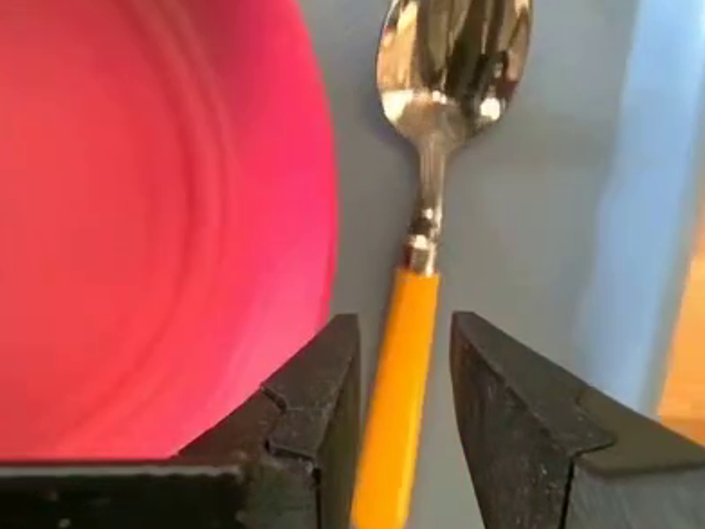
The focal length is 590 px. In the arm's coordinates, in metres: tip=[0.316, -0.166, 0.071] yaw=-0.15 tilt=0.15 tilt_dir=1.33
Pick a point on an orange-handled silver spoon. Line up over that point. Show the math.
Orange-handled silver spoon: pixel (433, 201)
Spot straight below the gripper: (383, 243)
Gap right in the picture ~ 0.014 m
Gap up in the picture ~ 0.014 m
Picture right, in the arm's axes = (cos(yaw), sin(yaw)) = (cos(-0.15), sin(-0.15)) = (0.989, -0.149)
Picture up, in the arm's axes = (-sin(yaw), cos(yaw)) = (0.149, 0.989)
Move = gap right * picture right + gap up * picture up = 0.014 * (0.989, -0.149) + 0.014 * (0.149, 0.989) = (0.016, 0.012) m
Goal = tip + move = (0.316, -0.166) + (0.016, 0.012) = (0.332, -0.154) m
Length of the move = sqrt(0.016**2 + 0.012**2) = 0.02000 m
Already lined up (within 0.02 m)? 0.02000 >= 0.02, so no
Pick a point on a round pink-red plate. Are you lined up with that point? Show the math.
Round pink-red plate: pixel (22, 181)
Spot straight below the gripper: (383, 243)
Gap right in the picture ~ -0.102 m
Gap up in the picture ~ 0.021 m
Picture right, in the arm's axes = (cos(yaw), sin(yaw)) = (cos(-0.15), sin(-0.15)) = (0.989, -0.149)
Picture up, in the arm's axes = (-sin(yaw), cos(yaw)) = (0.149, 0.989)
Move = gap right * picture right + gap up * picture up = -0.102 * (0.989, -0.149) + 0.021 * (0.149, 0.989) = (-0.098, 0.036) m
Goal = tip + move = (0.316, -0.166) + (-0.098, 0.036) = (0.218, -0.130) m
Length of the move = sqrt((-0.098)**2 + 0.036**2) = 0.104 m
Lined up (within 0.02 m)? 0.104 >= 0.02, so no
